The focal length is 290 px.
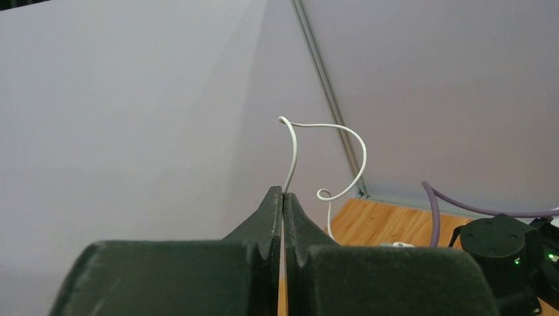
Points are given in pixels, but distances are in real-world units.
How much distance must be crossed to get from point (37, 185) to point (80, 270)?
0.676 meters

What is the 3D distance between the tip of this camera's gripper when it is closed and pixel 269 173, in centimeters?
76.3

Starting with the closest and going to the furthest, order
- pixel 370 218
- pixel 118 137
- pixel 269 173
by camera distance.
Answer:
pixel 118 137 → pixel 269 173 → pixel 370 218

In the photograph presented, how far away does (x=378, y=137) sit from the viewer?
1033 millimetres

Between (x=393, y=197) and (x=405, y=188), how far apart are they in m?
0.069

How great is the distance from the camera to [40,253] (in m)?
0.547

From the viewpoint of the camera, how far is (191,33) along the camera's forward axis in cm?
71.3

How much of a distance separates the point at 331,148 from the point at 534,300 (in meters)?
0.833

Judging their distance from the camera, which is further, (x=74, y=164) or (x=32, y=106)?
(x=74, y=164)

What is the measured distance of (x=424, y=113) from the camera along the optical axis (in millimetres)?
872

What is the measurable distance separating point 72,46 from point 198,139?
0.320 meters

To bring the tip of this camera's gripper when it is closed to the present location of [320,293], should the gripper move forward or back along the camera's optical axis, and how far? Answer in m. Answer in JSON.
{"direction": "back", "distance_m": 0.117}

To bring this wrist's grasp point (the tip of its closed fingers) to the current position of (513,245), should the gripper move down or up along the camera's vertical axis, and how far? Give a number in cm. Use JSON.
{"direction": "down", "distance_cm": 6.6}

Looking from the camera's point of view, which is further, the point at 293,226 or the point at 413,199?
the point at 413,199

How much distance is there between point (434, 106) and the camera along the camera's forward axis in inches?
32.97

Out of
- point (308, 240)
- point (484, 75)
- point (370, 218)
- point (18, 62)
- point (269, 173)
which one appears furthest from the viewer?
point (370, 218)

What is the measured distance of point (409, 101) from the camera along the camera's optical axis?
0.880m

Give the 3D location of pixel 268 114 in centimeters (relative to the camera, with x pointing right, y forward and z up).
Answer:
(-5.0, 89.2, 14.6)

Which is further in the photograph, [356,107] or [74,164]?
[356,107]

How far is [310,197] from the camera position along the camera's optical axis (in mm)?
1043

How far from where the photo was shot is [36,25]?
20.47 inches

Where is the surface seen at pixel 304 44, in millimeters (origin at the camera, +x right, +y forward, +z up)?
(67, 972, 399)

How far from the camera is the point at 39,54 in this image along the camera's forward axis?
20.69 inches

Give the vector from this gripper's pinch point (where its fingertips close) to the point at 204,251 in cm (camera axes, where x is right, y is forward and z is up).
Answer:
(-0.9, -11.5, 0.8)

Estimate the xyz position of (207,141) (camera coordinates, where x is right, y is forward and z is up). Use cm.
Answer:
(-20.7, 76.2, 5.3)

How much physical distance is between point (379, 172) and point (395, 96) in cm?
33.7

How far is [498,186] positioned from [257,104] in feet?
2.504
